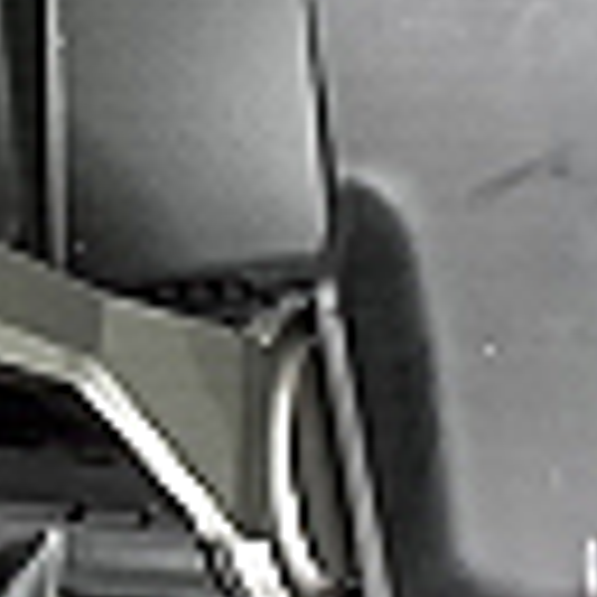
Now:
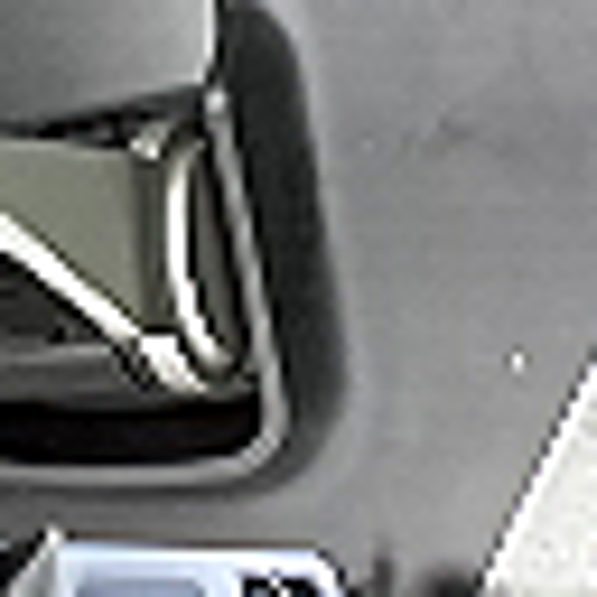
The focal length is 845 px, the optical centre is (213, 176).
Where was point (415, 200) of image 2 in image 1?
[548, 419]
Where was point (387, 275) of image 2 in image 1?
[515, 499]
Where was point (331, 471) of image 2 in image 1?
out of view
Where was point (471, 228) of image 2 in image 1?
out of view
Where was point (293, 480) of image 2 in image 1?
out of view
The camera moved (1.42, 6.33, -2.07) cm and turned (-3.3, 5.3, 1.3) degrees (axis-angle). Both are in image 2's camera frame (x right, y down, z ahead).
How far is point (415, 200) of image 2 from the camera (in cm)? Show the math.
Same point in image 1: (548, 419)
Lens distortion: small
With the camera's turn undone = (548, 419) rotated by (3.3, -5.3, -1.3) degrees = (461, 354)
Shift in y = 354 - 200 = 154 px
Pixels from centre = 354 - 176 = 178 px
Depth = (focal length · move down - pixels from centre · move ahead) / shift = (845 · 6.33 - 178 · (-2.07)) / 154 = (5348.85 - (-368.46)) / 154 = 5717.31 / 154 = 37.1 cm
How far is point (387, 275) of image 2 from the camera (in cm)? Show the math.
Same point in image 1: (515, 499)
Lens distortion: small
With the camera's turn undone = (515, 499) rotated by (3.3, -5.3, -1.3) degrees = (431, 431)
Shift in y = 431 - 275 = 156 px
Pixels from centre = 431 - 176 = 255 px
Depth = (focal length · move down - pixels from centre · move ahead) / shift = (845 · 6.33 - 255 · (-2.07)) / 156 = (5348.85 - (-527.85)) / 156 = 5876.7 / 156 = 37.7 cm
